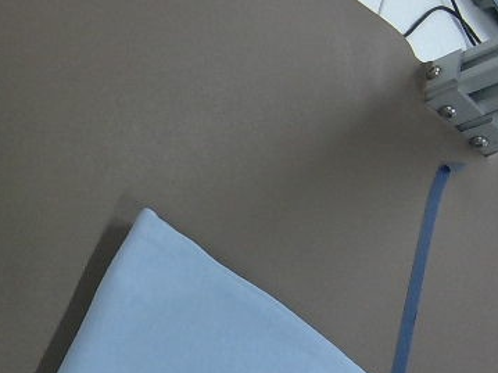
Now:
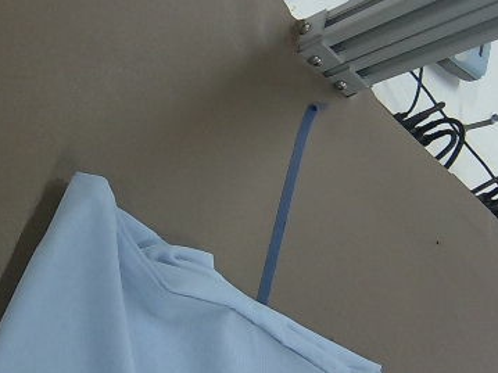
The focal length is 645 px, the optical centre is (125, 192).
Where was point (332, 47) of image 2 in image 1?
[470, 95]
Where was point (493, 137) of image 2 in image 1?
out of view
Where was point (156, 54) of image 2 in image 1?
[253, 102]
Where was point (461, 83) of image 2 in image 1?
out of view
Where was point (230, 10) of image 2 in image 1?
[343, 50]
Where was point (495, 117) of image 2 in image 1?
out of view
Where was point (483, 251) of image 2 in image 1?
out of view
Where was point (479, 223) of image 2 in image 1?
out of view
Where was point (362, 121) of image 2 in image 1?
out of view
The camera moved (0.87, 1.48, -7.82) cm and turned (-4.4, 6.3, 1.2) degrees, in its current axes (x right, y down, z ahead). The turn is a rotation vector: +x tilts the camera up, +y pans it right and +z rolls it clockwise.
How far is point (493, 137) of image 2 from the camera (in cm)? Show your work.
Same point in image 1: out of view, so can't triangulate
Depth by eye ≈ 90.7 cm
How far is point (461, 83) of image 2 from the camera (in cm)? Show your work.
Same point in image 1: out of view, so can't triangulate
Depth by eye ≈ 88.3 cm
